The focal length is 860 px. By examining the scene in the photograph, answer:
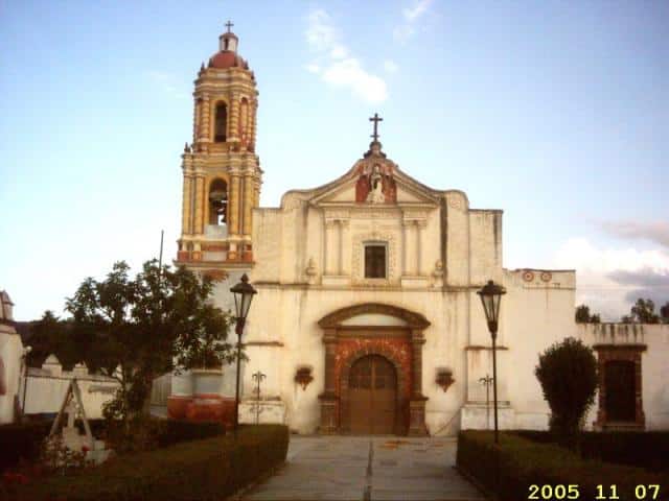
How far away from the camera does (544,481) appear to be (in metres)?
11.6

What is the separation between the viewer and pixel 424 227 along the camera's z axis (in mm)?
31859

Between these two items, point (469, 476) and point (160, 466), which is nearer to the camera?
point (160, 466)

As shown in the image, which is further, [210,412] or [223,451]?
[210,412]

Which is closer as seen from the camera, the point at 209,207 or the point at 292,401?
the point at 292,401

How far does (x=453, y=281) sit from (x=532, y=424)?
584 cm

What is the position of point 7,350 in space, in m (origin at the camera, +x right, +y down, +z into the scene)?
(-9.64, 2.95, 25.41)

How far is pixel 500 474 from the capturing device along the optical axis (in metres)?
14.6

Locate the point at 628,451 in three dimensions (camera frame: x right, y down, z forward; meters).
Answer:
(7.61, 5.20, 22.25)

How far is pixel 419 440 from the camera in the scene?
2861 centimetres

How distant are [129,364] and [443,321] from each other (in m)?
13.4

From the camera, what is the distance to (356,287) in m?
31.5

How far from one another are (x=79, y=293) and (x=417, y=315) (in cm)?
1339

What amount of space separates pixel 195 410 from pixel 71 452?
653 inches

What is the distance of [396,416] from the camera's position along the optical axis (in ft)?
101

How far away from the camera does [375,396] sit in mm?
31000

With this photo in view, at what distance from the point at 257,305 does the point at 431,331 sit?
6.37m

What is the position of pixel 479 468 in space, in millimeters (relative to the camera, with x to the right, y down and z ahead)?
(2902, 4369, 17250)

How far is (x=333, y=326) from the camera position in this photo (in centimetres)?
3100

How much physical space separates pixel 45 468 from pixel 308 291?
17259mm

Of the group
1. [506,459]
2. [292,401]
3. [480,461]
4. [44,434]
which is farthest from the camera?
[292,401]

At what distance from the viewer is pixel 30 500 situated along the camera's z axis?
8750mm

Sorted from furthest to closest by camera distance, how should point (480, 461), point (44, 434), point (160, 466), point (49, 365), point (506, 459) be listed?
point (49, 365) → point (44, 434) → point (480, 461) → point (506, 459) → point (160, 466)
